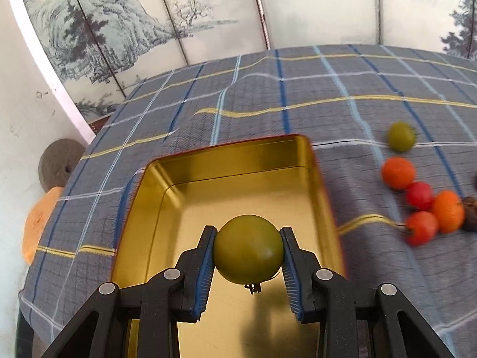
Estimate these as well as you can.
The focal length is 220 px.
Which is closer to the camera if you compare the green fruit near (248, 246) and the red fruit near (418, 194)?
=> green fruit
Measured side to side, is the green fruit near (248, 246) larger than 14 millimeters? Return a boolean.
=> True
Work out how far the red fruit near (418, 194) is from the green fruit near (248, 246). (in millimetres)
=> 171
